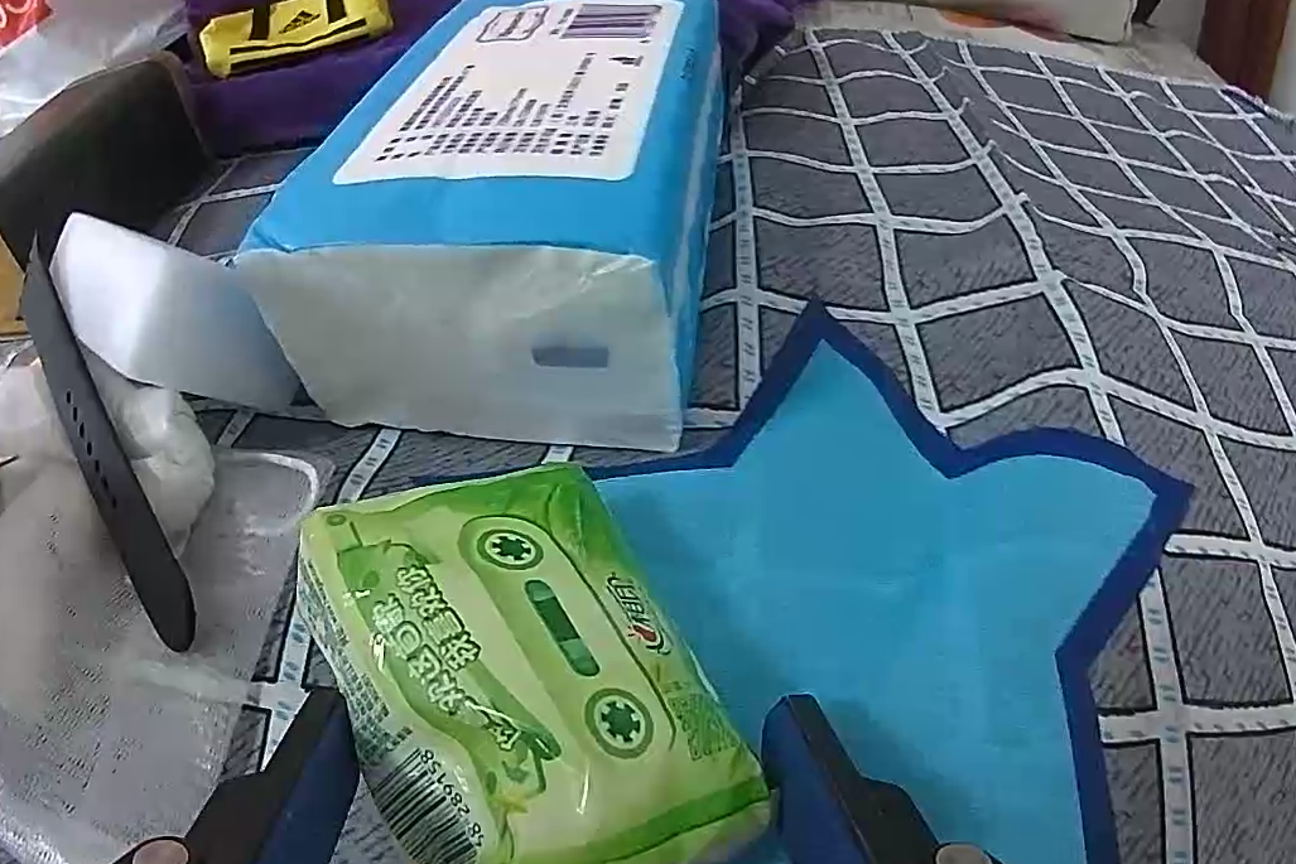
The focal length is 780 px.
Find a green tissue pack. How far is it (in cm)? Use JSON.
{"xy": [557, 767], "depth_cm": 9.4}
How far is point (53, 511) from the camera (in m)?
0.157
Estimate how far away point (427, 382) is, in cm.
16.4
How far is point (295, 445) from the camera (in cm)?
18.1
